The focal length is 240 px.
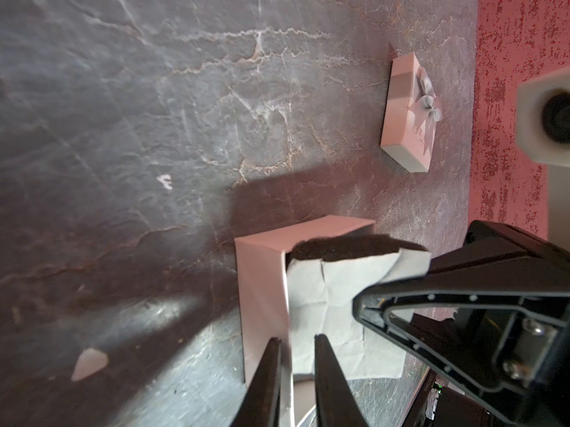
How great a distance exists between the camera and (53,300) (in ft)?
0.241

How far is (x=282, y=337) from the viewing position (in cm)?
10.0

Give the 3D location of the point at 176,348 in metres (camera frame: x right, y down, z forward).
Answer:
(-0.042, 0.050, 0.098)

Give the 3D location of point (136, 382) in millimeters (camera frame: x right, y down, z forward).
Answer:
(-53, 57, 89)

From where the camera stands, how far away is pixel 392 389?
0.843 feet

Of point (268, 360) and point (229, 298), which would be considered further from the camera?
point (229, 298)

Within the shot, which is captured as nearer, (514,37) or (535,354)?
(535,354)

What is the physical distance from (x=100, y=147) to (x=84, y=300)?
0.147ft

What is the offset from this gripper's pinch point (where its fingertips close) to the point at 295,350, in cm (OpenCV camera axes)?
(-0.1, 1.0, 1.6)

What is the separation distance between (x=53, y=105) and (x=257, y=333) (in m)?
0.103

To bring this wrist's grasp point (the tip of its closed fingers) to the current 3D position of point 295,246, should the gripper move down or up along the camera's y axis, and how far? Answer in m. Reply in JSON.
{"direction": "up", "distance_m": 0.037}

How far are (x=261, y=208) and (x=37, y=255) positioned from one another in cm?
7.7

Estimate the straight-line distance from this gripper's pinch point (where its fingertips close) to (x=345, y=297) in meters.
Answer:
0.029

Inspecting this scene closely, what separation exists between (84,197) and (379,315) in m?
0.120

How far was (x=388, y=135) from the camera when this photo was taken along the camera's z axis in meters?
0.197

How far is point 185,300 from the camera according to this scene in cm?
9.9

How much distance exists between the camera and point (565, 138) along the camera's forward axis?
3.32 inches

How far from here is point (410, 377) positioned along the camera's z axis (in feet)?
0.973

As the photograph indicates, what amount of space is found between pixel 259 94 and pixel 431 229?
11.89 inches

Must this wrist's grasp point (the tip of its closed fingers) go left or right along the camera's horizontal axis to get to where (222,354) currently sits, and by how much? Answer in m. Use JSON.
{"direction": "left", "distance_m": 0.034}

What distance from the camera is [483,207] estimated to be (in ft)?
1.616

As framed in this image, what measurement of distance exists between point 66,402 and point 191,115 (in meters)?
0.096

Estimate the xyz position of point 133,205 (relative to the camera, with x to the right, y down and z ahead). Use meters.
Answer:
(-0.051, -0.002, 0.085)

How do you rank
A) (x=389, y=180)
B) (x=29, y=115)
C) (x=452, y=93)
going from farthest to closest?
(x=452, y=93) > (x=389, y=180) > (x=29, y=115)

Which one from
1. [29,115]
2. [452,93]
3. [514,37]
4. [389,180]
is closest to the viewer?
[29,115]

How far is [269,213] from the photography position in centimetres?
12.5

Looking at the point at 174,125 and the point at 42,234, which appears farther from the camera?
the point at 174,125
